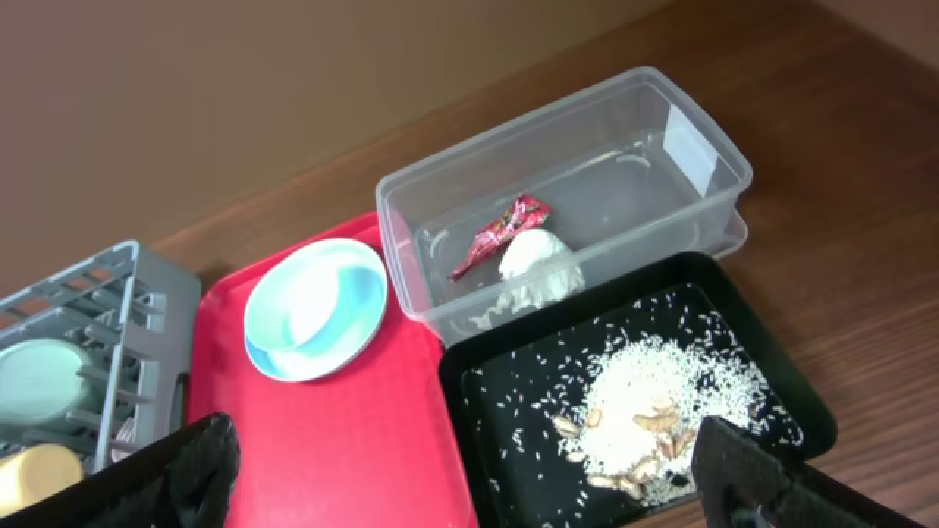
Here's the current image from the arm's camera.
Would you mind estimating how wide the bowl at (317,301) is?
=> 18.1 cm.
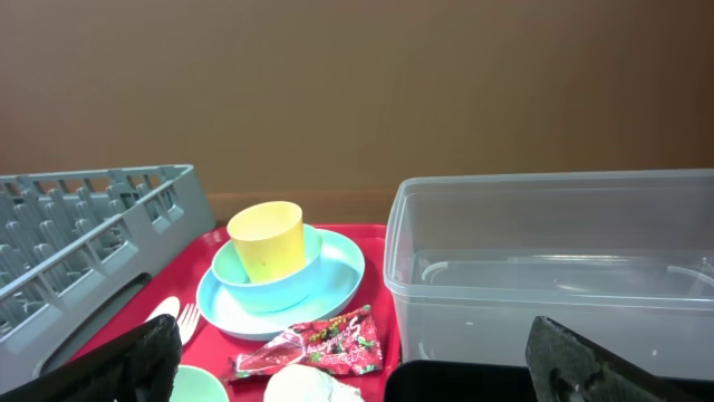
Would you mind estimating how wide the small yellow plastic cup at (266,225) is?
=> 6.4 cm.
